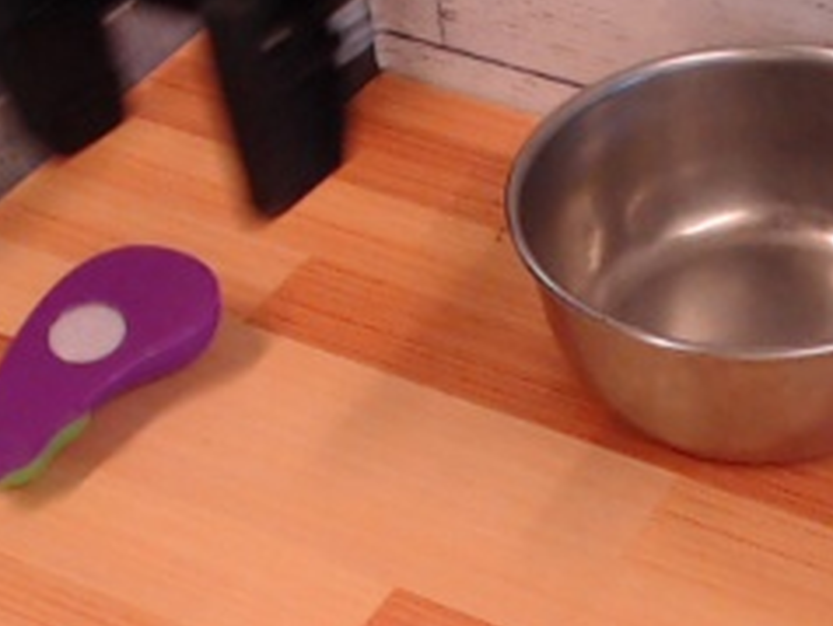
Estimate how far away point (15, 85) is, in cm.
42.6
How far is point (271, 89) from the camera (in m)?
0.39
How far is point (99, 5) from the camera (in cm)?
43.6
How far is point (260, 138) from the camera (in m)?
0.40
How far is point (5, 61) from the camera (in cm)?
42.2
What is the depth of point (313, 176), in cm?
41.8
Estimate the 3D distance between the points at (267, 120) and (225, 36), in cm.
1.7
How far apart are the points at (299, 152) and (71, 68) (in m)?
0.06
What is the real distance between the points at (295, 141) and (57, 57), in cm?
6.7
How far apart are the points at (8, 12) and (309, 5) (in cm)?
7.3
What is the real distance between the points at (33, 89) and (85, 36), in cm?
1.7
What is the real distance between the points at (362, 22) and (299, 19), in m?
0.01
